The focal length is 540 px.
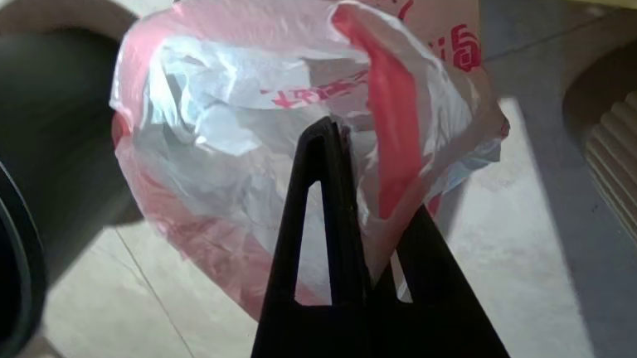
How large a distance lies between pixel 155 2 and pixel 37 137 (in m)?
0.23

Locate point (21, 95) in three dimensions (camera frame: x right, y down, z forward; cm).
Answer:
(-21.9, -6.1, 38.3)

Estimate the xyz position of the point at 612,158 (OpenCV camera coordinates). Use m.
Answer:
(0.205, -0.014, 0.380)

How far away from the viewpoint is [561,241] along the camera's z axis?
1.862 ft

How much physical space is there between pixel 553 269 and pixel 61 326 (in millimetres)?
635

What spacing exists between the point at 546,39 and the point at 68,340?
0.71 m

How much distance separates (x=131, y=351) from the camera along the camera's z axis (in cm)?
73.4

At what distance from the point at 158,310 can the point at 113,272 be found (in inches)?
3.01

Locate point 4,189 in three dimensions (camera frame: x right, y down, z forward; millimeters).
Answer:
(-198, 7, 329)

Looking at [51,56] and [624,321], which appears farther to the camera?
[624,321]

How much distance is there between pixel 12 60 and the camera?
16.39 inches

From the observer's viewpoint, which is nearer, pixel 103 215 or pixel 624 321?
pixel 103 215

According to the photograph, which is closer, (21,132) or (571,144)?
(21,132)

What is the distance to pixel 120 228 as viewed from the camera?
66.1 centimetres

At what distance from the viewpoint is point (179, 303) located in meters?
0.69

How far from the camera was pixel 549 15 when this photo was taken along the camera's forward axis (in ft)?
1.58

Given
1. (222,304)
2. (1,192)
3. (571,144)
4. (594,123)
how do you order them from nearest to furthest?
(1,192)
(594,123)
(571,144)
(222,304)

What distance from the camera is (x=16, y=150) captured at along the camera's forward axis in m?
0.35

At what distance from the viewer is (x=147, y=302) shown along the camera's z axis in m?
0.70

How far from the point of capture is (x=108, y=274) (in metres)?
0.69

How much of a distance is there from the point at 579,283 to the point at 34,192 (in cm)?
53.2

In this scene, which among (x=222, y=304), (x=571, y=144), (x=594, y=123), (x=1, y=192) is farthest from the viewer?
(x=222, y=304)

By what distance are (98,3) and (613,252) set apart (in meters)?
0.60
